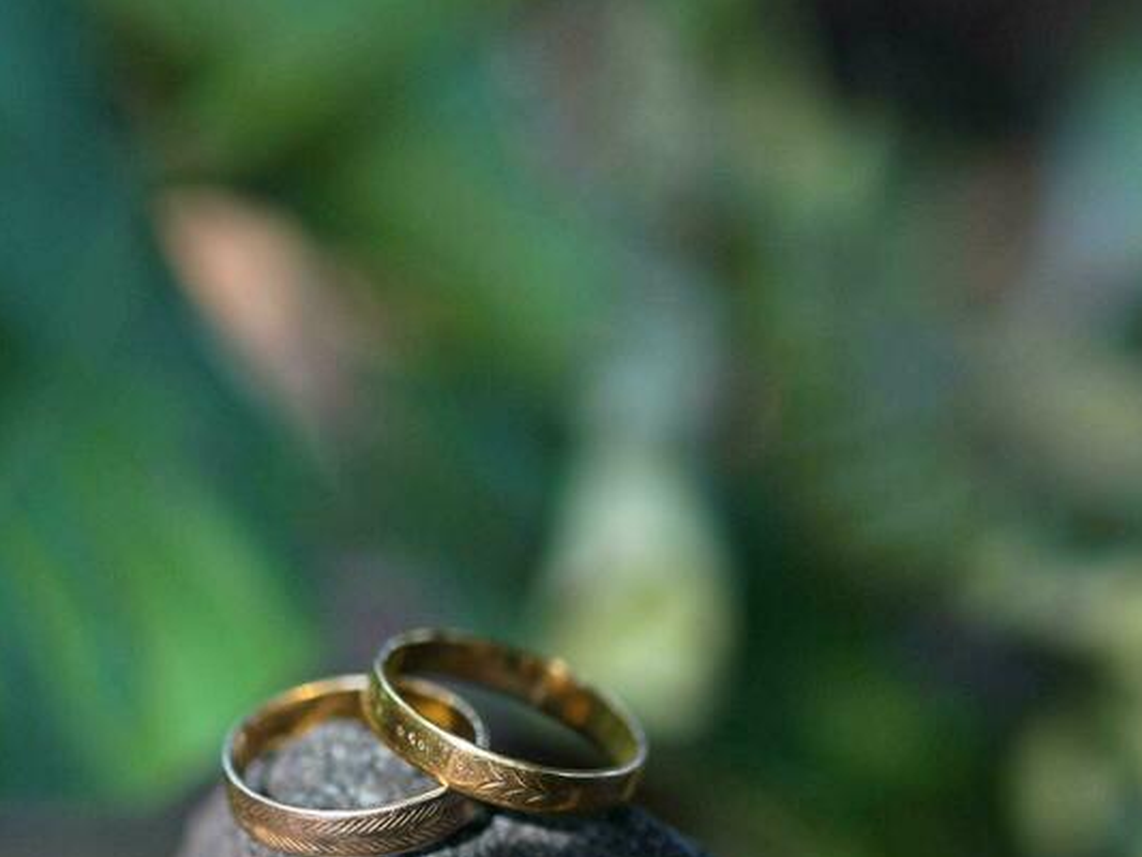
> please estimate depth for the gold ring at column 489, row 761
about 227 millimetres
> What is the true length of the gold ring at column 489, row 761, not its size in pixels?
about 21 millimetres
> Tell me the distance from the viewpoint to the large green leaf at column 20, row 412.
about 311 millimetres
